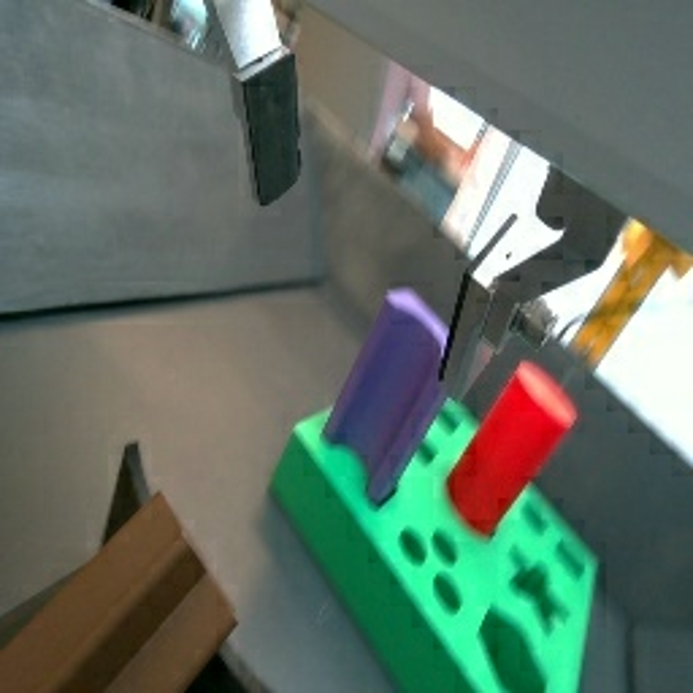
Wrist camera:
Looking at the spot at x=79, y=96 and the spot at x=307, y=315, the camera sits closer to the spot at x=79, y=96.
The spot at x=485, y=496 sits 13.2 inches from the camera.
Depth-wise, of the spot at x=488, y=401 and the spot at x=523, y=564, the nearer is the spot at x=523, y=564.
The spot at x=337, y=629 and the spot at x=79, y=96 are 15.3 inches apart.
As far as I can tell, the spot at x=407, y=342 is 11.6 inches from the camera.
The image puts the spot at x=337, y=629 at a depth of 11.4 inches.
